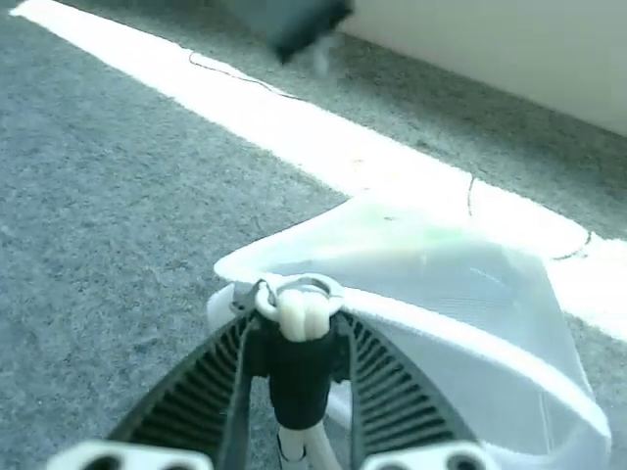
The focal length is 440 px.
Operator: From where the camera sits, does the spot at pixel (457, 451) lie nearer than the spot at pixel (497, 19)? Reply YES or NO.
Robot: YES
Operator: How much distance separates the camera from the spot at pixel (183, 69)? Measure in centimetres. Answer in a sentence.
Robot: The camera's distance to the spot at pixel (183, 69) comes out to 43.1 cm.
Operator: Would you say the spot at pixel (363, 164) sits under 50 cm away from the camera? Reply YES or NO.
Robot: YES
